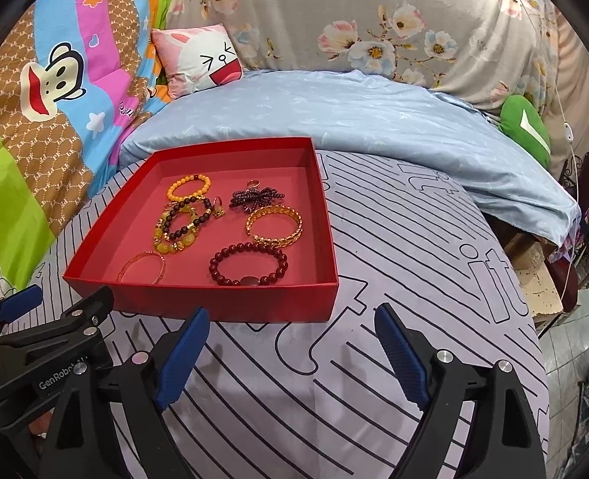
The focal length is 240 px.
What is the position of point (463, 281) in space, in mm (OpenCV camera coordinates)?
(171, 40, 194)

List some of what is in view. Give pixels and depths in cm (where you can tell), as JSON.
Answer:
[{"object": "green cushion", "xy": [527, 125]}, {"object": "gold chain cuff", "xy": [274, 225]}, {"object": "gold bangle", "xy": [141, 267]}, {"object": "red tray", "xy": [221, 301], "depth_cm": 14.9}, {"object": "dark red bead bracelet", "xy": [249, 264]}, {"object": "orange bead bracelet", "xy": [189, 187]}]

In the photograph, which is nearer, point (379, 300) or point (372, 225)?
point (379, 300)

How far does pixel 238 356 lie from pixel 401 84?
3.734 ft

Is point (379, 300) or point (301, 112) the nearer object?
point (379, 300)

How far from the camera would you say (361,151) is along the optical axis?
38.2 cm

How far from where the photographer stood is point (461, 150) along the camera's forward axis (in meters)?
0.372

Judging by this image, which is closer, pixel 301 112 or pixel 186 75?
pixel 301 112

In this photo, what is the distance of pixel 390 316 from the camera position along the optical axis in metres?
0.093

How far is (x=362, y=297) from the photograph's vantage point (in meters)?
0.189

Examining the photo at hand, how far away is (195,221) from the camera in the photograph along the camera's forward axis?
0.239 meters

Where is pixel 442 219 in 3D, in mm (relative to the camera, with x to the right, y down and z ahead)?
(189, -27, 261)

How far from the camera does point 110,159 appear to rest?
0.401 m

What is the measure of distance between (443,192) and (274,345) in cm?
32.2

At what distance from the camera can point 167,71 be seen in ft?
2.124

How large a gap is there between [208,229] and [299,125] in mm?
264

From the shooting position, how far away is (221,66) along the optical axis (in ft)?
2.430

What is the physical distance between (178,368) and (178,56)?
3.272 feet
